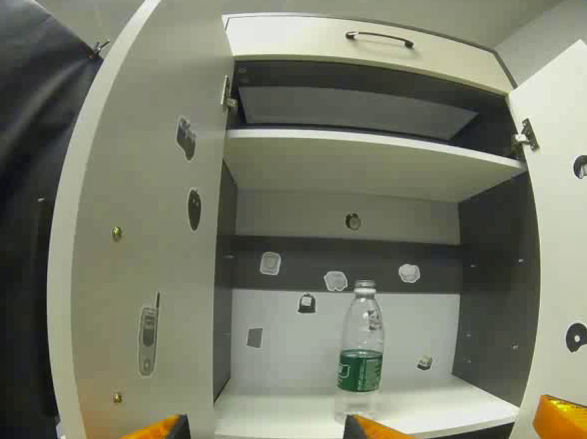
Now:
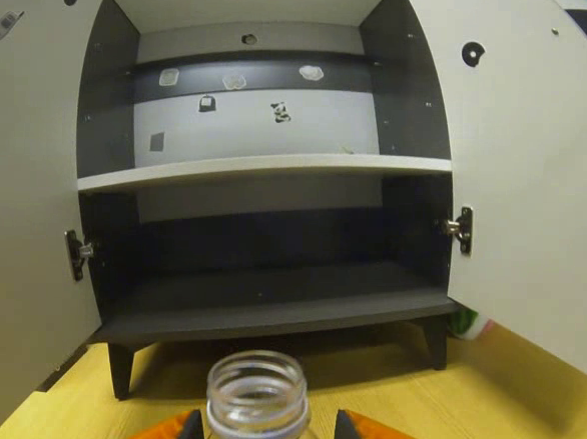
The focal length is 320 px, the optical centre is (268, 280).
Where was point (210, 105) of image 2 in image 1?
[310, 305]
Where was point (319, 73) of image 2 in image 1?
[415, 274]
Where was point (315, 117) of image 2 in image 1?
[404, 326]
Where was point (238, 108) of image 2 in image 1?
[336, 312]
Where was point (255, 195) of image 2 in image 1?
hidden
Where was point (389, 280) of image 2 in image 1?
out of view
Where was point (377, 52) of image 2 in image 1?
[473, 252]
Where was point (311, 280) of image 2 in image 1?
out of view
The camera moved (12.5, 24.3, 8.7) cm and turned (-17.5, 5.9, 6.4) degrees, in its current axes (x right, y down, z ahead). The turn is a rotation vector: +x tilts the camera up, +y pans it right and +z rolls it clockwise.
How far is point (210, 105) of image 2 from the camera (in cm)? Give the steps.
Match in image 1: (310, 305)
Lens distortion: too large to triangulate
Depth ~ 52.4 cm
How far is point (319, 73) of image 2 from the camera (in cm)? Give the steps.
Match in image 1: (415, 274)
Lens distortion: too large to triangulate
Depth ~ 51.7 cm
